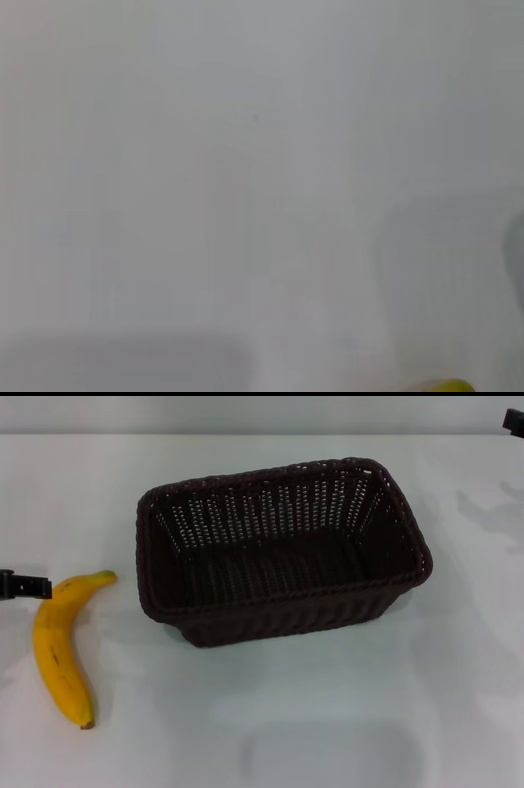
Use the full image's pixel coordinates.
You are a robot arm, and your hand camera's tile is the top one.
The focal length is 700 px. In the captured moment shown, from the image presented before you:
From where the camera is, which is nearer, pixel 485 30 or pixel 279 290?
pixel 279 290

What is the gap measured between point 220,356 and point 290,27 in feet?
0.680

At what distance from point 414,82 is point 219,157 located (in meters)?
0.131

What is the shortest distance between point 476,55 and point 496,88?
2.7cm

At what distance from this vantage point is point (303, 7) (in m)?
0.426

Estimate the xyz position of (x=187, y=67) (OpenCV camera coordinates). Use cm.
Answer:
(-4.0, -6.9, 38.2)

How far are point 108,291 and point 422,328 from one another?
0.467ft

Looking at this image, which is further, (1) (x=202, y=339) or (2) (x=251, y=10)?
(2) (x=251, y=10)

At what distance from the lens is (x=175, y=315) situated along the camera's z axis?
30.1cm

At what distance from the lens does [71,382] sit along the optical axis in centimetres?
27.7

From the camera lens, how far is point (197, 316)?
30.3cm

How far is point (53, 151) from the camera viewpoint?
1.101 ft

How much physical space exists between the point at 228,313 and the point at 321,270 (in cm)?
5.1

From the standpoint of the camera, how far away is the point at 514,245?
357mm

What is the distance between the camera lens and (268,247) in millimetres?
329

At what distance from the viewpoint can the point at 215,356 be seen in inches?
11.58

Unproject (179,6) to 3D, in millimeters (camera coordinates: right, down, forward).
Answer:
(-47, -107, 406)

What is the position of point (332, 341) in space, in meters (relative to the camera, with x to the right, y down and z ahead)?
(0.031, 0.064, 0.308)

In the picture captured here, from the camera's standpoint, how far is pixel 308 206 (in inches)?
13.63

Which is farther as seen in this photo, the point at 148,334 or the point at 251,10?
the point at 251,10

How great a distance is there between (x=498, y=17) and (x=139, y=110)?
24.2 cm
